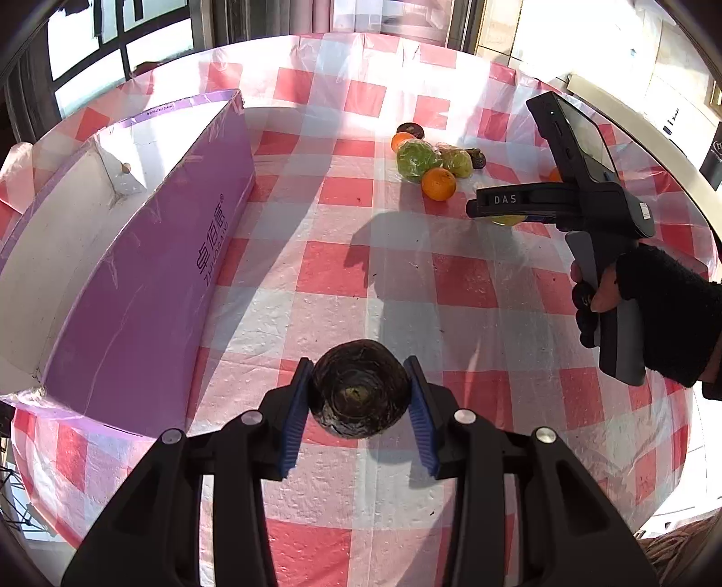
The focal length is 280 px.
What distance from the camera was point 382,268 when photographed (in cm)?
23.4

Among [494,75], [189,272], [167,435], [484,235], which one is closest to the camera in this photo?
[167,435]

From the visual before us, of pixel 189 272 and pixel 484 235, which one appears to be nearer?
pixel 189 272

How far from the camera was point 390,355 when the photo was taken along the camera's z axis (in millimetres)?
111

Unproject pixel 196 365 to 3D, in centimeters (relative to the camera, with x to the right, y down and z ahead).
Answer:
(-12.0, 5.0, 17.6)

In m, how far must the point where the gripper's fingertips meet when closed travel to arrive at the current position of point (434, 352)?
0.085

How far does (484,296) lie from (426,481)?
0.157 meters

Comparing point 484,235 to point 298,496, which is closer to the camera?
point 298,496

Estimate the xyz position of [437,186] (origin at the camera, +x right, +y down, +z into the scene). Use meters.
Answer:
(0.082, -0.118, 0.272)

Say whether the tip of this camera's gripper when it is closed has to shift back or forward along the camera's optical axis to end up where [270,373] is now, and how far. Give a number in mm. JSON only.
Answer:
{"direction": "forward", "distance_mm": 49}

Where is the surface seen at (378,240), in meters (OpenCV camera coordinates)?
(0.017, -0.052, 0.252)

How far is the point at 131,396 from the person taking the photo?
0.095 meters

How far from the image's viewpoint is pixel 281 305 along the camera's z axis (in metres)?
0.209

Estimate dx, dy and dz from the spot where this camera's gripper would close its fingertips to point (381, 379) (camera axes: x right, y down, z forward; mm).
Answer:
(9, -3, -26)

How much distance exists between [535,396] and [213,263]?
27.3 centimetres

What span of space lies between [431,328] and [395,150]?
0.813 ft

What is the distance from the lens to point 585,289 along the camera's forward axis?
154 mm

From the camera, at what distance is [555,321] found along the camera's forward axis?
0.710 ft

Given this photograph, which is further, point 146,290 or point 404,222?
point 404,222

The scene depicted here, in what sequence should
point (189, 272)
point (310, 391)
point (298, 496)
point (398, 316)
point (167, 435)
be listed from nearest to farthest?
point (167, 435)
point (310, 391)
point (298, 496)
point (189, 272)
point (398, 316)

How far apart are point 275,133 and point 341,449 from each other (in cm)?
40.9

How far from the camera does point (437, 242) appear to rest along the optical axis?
0.257 metres

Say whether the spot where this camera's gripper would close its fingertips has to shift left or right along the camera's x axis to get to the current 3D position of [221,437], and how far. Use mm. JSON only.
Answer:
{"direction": "left", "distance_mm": 39}

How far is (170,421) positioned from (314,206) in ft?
0.768

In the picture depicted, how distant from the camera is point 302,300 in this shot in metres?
0.213

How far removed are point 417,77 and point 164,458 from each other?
1.562 ft

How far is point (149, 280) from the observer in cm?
11.6
